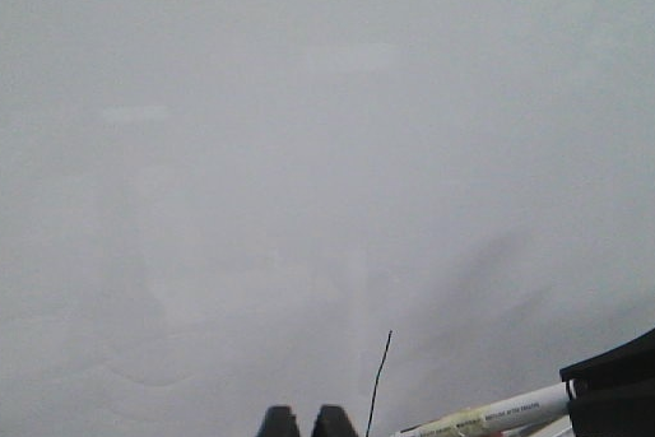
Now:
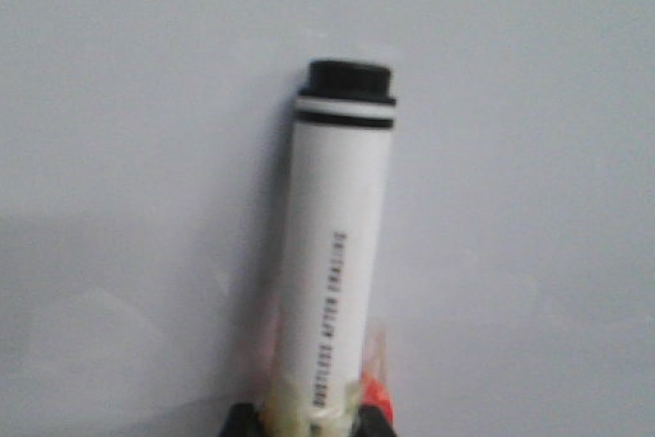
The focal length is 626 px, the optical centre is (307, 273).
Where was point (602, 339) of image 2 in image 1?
[295, 283]
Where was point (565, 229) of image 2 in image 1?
[257, 232]
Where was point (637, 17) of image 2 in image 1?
[260, 133]
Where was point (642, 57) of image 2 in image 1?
[269, 149]
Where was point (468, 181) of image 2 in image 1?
[202, 218]
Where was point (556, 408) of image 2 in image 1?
[283, 325]
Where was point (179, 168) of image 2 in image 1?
[55, 238]
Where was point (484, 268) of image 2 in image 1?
[222, 258]
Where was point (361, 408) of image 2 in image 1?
on the gripper
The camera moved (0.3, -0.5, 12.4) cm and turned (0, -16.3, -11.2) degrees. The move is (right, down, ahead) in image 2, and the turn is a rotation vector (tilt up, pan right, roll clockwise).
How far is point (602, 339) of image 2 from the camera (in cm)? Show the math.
Match in image 1: (295, 283)
Lens distortion: small
Corrected for the turn = (295, 283) rotated by (0, 16.3, 11.2) degrees = (474, 299)
Parallax in x = 474 - 602 = -128 px
Pixels from centre = 474 - 307 = 167 px
Depth = (focal length × move right - pixels from centre × move ahead) / parallax = (626 × 0.3 - 167 × 12.4) / (-128) = (187.8 - 2070.8) / (-128) = -1883 / (-128) = 14.7 cm
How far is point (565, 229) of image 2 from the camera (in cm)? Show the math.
Match in image 1: (257, 232)
Lens distortion: small
Corrected for the turn = (257, 232) rotated by (0, 16.3, 11.2) degrees = (445, 240)
Parallax in x = 445 - 565 = -120 px
Pixels from centre = 445 - 307 = 138 px
Depth = (focal length × move right - pixels from centre × move ahead) / parallax = (626 × 0.3 - 138 × 12.4) / (-120) = (187.8 - 1711.2) / (-120) = -1523.4 / (-120) = 12.7 cm
